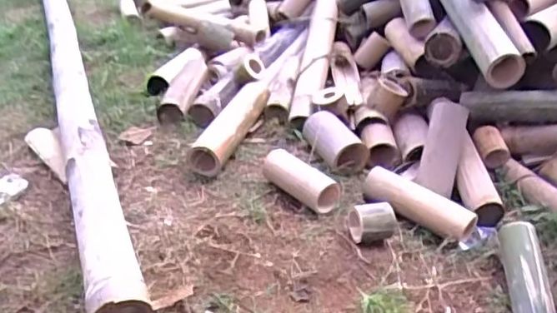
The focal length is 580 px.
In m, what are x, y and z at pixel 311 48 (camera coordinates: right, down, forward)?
(0.078, -0.257, 1.384)

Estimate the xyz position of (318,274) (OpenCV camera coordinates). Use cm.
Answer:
(6.0, 17.8, 87.9)

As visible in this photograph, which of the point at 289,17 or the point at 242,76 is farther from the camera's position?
the point at 289,17

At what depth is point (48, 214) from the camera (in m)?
0.939

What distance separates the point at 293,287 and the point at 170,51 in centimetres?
97.2

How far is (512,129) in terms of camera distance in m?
1.120

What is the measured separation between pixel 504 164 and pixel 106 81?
929 mm

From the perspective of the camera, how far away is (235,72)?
138.0 cm

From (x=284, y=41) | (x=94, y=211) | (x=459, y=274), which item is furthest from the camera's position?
(x=284, y=41)

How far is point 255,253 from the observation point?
2.944 feet

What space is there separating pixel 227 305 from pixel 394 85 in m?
0.629

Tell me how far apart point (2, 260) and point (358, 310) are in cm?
52.2

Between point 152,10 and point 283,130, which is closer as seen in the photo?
point 283,130

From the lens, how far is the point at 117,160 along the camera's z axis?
111.7 cm

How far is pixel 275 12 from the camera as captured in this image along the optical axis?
171.3cm

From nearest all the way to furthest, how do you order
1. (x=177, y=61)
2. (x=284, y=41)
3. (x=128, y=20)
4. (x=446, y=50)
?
(x=446, y=50) → (x=177, y=61) → (x=284, y=41) → (x=128, y=20)

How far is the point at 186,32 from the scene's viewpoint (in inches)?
64.91

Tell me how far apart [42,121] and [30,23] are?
735 millimetres

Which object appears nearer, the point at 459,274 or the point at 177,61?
the point at 459,274

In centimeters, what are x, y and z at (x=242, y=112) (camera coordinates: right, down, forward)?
(-7.6, -9.2, 121.9)

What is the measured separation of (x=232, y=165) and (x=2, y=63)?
2.602ft

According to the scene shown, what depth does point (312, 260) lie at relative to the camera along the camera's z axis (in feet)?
2.936

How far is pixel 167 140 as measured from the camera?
1190 mm
